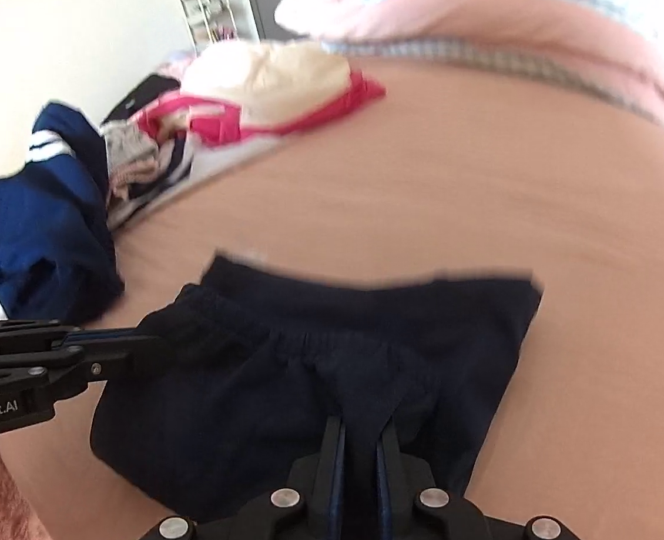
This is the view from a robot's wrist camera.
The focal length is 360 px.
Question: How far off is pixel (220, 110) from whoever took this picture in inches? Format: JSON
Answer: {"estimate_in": 15.6}

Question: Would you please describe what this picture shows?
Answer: A black robotic gripper is at a dark navy garment on a bed with a peach-coloured sheet, with a pile of other clothes to the left and pink bedding at the back.

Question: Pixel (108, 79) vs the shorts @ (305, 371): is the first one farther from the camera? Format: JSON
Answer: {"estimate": true}

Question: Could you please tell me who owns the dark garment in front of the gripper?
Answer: Sorry, I can't tell.

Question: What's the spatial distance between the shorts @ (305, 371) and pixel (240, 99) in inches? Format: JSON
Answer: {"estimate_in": 14.7}

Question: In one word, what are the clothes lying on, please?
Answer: Bed

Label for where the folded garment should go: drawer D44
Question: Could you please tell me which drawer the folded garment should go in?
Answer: Drawer D44

